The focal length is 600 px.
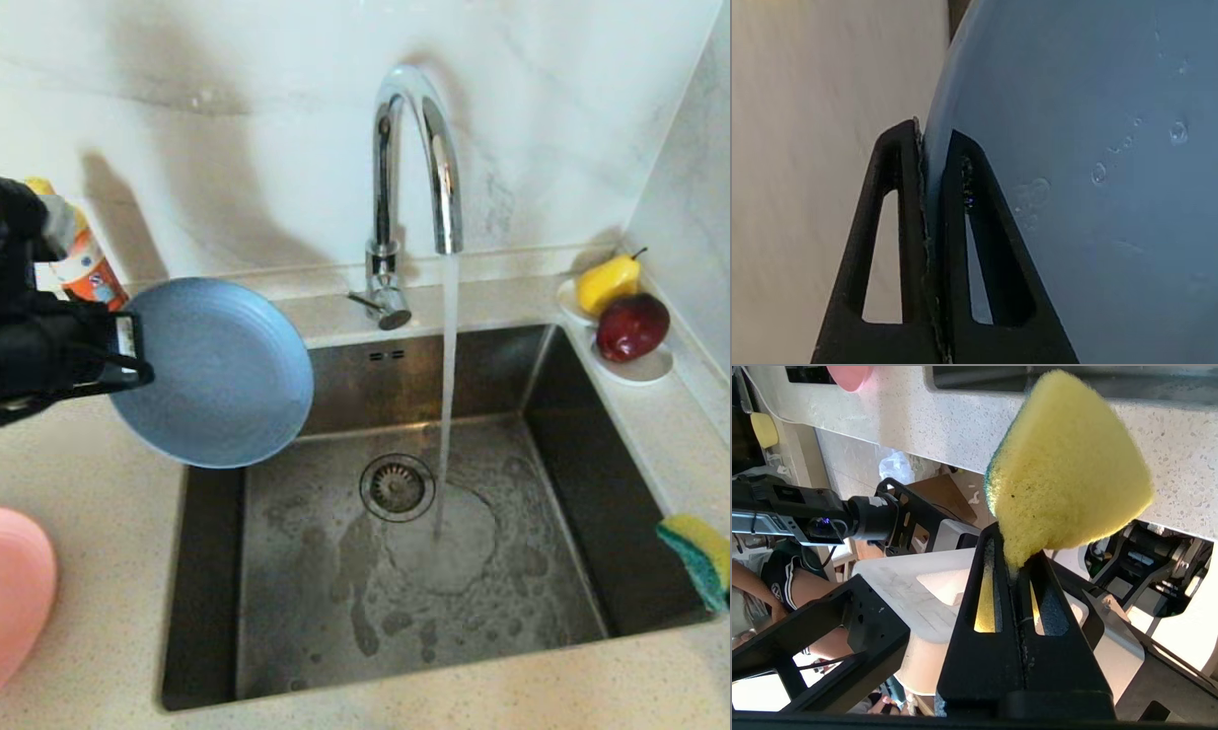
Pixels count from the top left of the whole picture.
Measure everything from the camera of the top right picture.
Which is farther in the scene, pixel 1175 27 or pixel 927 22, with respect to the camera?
pixel 927 22

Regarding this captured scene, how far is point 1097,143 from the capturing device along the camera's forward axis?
188 mm

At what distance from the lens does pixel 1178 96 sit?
20.0cm

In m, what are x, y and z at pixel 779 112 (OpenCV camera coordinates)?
(-0.095, -0.034, 0.282)

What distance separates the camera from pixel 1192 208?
0.697 feet

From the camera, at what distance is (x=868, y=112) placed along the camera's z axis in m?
0.288

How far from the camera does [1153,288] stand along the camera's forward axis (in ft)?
0.689

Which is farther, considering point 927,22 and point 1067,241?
point 927,22

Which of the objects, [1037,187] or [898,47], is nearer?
[1037,187]

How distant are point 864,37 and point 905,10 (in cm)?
2.4

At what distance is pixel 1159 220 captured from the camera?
20.6 cm

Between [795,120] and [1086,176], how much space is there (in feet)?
0.505

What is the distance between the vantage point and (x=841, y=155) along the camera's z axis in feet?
0.928

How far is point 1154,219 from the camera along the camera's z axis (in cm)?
20.5

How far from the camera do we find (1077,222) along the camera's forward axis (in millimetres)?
190

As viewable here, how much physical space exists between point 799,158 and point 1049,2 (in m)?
0.158

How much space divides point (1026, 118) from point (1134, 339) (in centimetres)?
8.6

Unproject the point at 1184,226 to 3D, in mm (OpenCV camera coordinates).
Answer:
(66, 14, 212)

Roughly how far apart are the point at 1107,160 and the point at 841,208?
136mm

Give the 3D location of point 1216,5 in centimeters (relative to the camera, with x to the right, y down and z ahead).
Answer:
(7.2, -5.4, 19.9)

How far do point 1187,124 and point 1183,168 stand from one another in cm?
1.4
